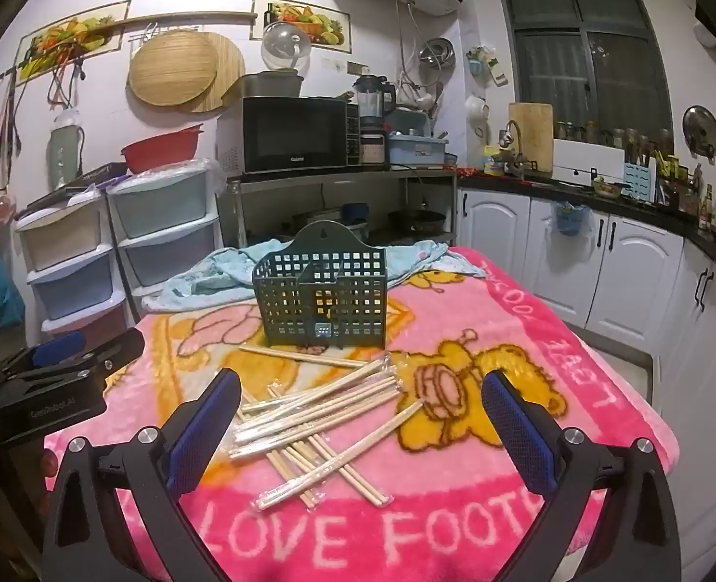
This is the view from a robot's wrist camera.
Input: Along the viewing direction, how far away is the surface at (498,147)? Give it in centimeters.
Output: Maybe 165.7 cm.
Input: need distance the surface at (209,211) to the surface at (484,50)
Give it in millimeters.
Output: Just about 1962 mm.
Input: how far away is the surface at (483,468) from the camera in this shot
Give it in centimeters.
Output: About 21.5 cm from the camera.
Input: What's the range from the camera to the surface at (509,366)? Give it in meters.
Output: Maybe 0.343 m.
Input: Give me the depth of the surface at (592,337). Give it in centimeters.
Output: Maybe 112.3 cm.
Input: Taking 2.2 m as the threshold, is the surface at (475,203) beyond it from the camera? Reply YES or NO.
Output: NO
